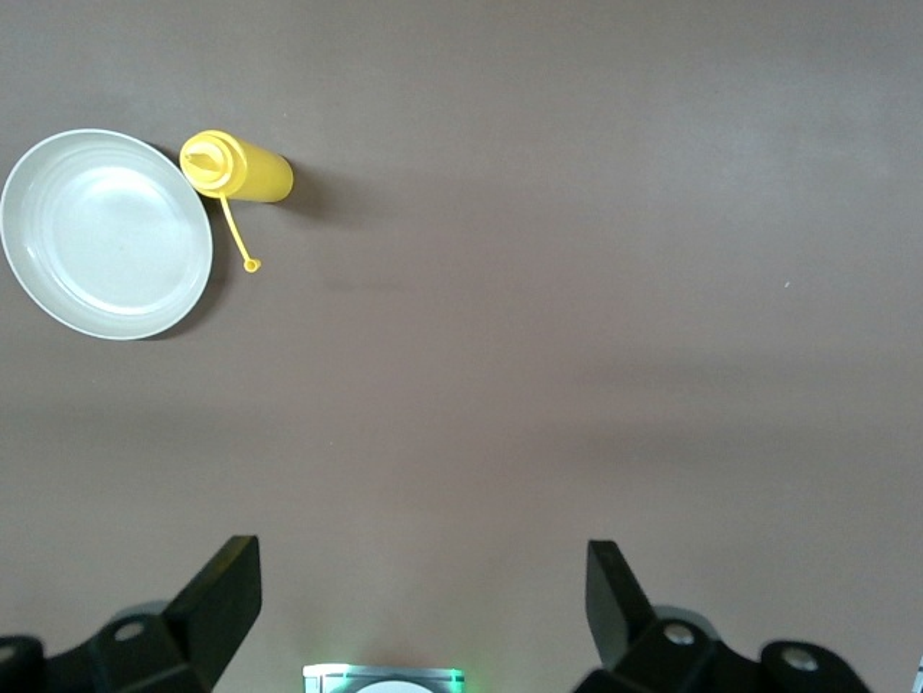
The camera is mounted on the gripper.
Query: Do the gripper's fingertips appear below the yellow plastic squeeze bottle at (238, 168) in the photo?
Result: Yes.
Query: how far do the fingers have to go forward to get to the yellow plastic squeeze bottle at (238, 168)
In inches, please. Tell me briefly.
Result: The approach-axis offset between the TCP and the yellow plastic squeeze bottle at (238, 168) is 10.7in.
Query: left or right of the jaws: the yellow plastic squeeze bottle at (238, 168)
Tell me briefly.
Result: To grasp the yellow plastic squeeze bottle at (238, 168), the jaws have to slide left.
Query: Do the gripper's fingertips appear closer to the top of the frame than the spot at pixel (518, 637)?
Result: Yes.
